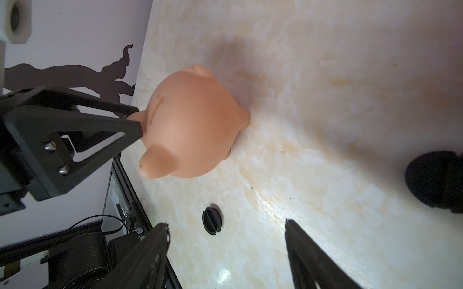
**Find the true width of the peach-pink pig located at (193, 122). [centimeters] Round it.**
11

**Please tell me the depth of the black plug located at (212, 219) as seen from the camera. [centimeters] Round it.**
23

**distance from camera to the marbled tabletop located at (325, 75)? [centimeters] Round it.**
15

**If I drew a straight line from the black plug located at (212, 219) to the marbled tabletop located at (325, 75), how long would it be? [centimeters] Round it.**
22

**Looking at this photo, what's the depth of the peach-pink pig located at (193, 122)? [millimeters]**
144

